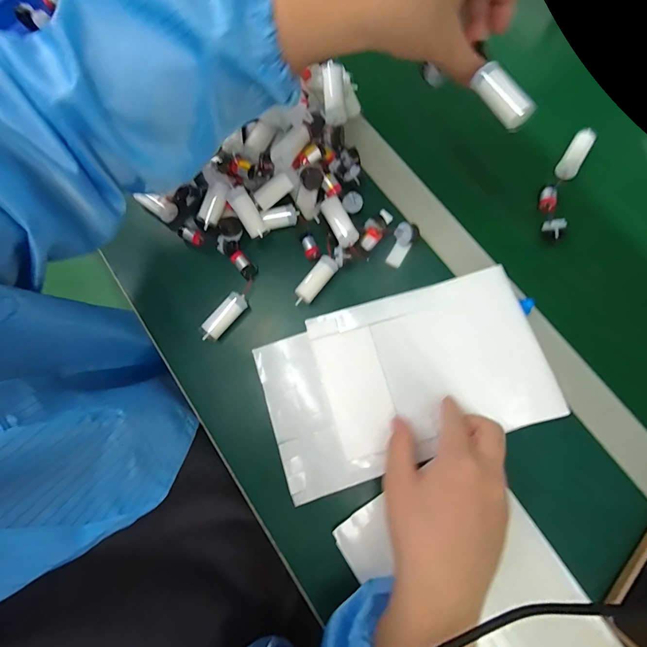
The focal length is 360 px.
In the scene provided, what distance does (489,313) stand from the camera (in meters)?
0.36

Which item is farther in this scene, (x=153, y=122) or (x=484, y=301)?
(x=484, y=301)

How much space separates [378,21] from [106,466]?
323 millimetres

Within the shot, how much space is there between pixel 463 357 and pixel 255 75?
29.0 cm

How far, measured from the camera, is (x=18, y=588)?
145 millimetres

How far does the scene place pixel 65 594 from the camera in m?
0.17

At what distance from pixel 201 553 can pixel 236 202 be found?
0.31 meters

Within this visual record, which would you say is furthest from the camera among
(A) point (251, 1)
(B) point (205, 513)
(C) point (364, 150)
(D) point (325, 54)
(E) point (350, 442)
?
(C) point (364, 150)

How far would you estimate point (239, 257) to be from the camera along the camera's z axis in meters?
0.38

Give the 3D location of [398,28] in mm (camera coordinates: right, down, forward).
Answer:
(48, -191, 234)

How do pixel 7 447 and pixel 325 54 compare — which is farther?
pixel 325 54

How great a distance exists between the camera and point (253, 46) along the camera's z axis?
8.60 inches

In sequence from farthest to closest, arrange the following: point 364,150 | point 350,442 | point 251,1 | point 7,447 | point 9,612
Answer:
point 364,150, point 350,442, point 251,1, point 7,447, point 9,612

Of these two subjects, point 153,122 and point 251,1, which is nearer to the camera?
point 251,1

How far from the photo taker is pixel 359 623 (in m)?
0.26

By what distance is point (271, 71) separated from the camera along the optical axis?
232 mm

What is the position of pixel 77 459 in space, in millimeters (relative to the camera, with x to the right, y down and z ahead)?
(-140, 77, 205)

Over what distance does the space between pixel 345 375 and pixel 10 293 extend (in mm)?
260

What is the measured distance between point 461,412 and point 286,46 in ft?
1.02

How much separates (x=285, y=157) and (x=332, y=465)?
29.0 cm

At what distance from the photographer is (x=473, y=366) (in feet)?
1.15

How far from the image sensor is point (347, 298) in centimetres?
38.7

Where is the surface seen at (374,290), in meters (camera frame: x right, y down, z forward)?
(0.055, -0.036, 0.386)
